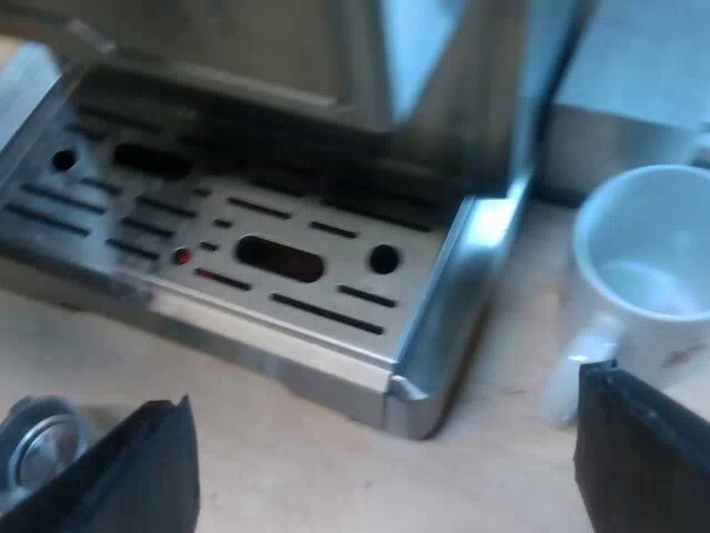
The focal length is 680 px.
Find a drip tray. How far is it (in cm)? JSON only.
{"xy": [344, 291], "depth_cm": 35.8}
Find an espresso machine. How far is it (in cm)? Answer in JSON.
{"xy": [282, 185], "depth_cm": 39.7}
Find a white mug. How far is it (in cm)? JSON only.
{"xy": [637, 294], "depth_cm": 38.0}
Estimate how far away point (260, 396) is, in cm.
39.8
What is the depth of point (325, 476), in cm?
37.1
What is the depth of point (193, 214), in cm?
39.7
